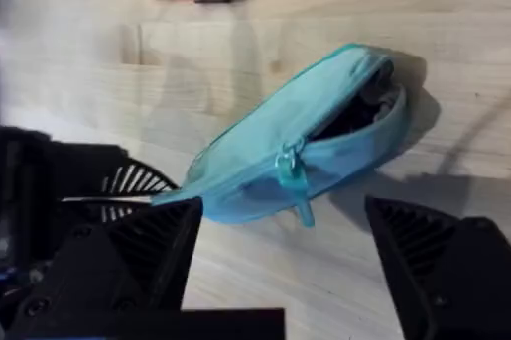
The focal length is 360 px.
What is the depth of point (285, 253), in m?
0.342
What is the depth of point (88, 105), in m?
0.515
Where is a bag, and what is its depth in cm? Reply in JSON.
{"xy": [273, 171], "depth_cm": 21.6}
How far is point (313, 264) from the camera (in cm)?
32.5
